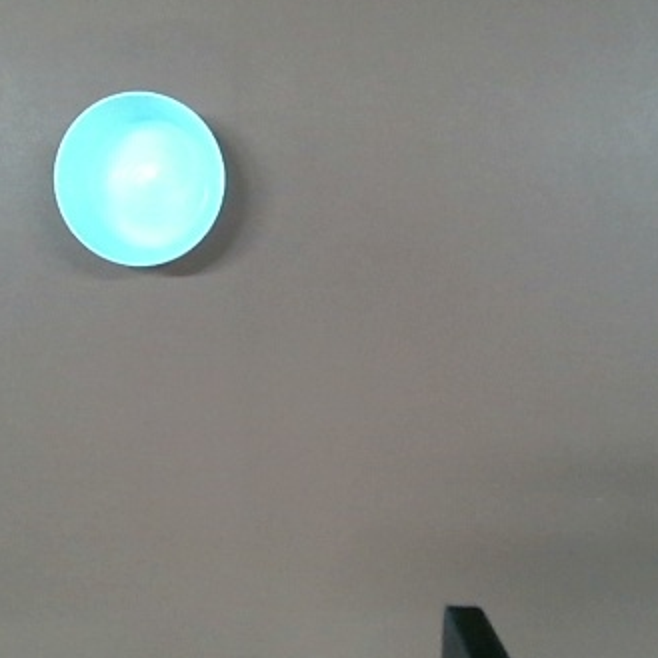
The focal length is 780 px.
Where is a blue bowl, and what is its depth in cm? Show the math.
Pixel: (137, 163)
Opposite edges: (140, 93), (140, 265)
Span in pixels = 265 - 93 = 172 px
True span ≈ 12.0 cm
Distance from the camera = focal length × true span / span in pixels = 780 × 12.0 / 172 = 54.4 cm
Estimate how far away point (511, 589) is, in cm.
59.5
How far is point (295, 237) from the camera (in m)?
0.575
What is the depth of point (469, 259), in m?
0.571
